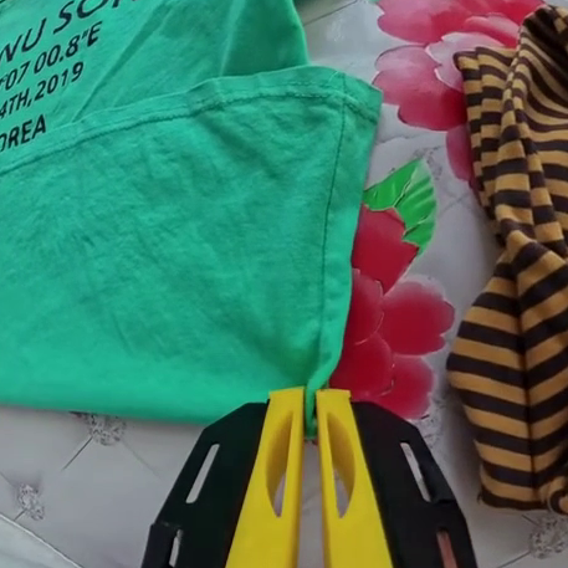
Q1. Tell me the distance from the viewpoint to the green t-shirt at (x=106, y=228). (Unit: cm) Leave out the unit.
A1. 19.9

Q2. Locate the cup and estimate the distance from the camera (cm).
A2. No cup in view

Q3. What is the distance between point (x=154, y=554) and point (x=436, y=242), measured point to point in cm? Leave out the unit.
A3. 17.4

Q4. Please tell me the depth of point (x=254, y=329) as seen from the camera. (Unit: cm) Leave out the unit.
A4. 17.5

